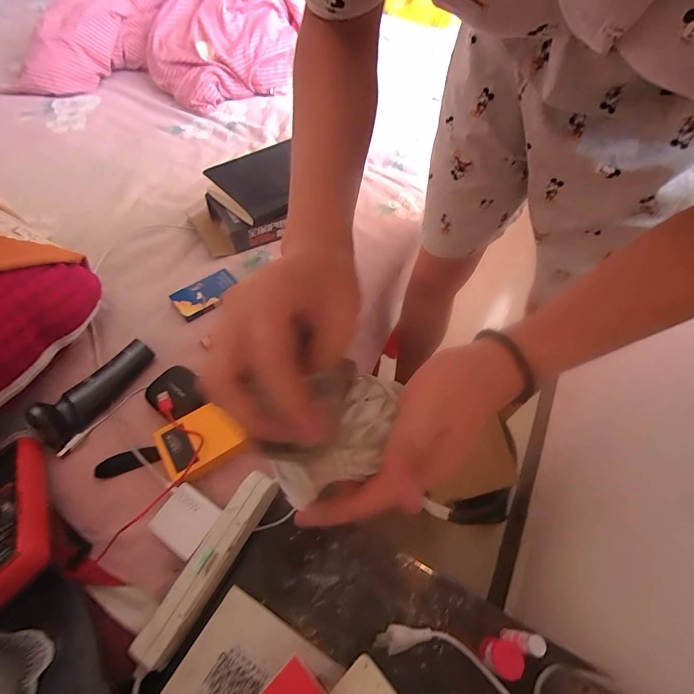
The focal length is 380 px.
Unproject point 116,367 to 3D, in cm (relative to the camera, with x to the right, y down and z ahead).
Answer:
(-30.6, 2.7, 50.7)

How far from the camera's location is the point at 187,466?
43.6 cm

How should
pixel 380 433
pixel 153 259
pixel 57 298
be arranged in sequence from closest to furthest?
pixel 380 433 < pixel 57 298 < pixel 153 259

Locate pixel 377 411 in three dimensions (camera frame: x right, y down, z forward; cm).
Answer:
(1.8, 3.6, 21.5)

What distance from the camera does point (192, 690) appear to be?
36.0 cm

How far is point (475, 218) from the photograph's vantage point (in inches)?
21.52

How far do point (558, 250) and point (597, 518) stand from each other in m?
0.441

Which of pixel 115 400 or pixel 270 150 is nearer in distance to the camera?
pixel 115 400

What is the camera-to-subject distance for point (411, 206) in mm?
764

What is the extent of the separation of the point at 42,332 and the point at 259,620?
0.422 m

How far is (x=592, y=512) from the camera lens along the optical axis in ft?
2.051

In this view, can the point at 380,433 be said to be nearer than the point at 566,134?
Yes

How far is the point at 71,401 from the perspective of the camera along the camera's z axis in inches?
18.78

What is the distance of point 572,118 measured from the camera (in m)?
0.407

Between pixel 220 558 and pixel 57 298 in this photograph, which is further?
pixel 57 298

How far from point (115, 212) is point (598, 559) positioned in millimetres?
1034

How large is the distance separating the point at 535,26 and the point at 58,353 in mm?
626

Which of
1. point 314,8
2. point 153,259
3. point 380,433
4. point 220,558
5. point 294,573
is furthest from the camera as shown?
point 153,259

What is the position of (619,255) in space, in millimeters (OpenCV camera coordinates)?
(202, -67, 274)

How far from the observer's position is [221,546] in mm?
385

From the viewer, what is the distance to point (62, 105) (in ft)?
2.923

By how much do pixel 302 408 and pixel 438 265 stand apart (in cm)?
52.3

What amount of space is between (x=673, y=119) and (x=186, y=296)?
2.074ft
